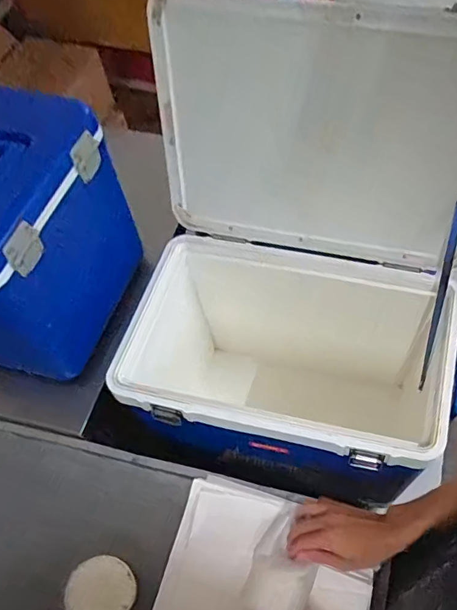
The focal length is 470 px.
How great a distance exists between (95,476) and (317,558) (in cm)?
36.4

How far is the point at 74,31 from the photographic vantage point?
1878 mm

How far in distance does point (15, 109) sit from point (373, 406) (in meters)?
0.811

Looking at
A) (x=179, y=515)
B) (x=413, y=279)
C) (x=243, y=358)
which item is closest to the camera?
(x=179, y=515)

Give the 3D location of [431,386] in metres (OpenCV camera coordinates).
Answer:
(0.332, 0.134, 0.713)

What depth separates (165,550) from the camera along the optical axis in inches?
25.20

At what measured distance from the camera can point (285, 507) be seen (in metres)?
0.629

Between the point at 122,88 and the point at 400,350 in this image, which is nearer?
the point at 400,350

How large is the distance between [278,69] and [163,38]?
15.6cm

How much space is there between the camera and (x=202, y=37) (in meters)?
0.730

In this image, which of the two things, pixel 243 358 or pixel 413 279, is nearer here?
pixel 413 279

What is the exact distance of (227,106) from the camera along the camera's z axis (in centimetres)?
80.3

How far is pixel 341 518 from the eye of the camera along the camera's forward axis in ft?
1.820

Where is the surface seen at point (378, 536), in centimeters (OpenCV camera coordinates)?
(19.1, 29.5, 52.7)

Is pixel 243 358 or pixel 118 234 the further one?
pixel 243 358

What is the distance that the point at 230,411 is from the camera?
642mm

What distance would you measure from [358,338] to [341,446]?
13.00 inches

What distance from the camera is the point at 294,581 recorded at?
1.767 ft

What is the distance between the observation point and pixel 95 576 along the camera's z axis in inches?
22.50

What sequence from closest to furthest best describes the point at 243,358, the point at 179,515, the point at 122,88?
the point at 179,515, the point at 243,358, the point at 122,88

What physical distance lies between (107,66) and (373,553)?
6.181 ft

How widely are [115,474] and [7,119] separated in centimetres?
50.1

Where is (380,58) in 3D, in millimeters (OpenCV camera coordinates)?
(201, -302, 660)
